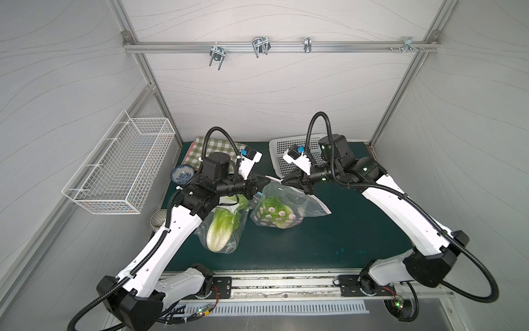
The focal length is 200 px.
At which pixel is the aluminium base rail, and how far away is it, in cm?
(261, 284), 76.4 cm
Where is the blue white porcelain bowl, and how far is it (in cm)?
(183, 176), 106.7 cm
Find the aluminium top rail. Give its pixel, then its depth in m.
(273, 46), 0.793 m
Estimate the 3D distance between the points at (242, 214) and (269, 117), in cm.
54.4
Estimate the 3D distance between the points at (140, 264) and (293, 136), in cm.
89.7
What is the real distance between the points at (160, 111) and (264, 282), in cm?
94.1
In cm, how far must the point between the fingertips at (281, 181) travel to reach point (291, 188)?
3.7
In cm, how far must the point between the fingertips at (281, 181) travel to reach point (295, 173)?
7.1
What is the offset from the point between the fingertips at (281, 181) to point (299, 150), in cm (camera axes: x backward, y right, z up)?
10.0, 4.2, 9.5
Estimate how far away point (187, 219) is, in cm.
45.5
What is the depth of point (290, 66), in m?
0.908
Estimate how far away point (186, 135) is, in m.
1.226
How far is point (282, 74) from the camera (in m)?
0.926
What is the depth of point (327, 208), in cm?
67.2
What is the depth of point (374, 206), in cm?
48.5
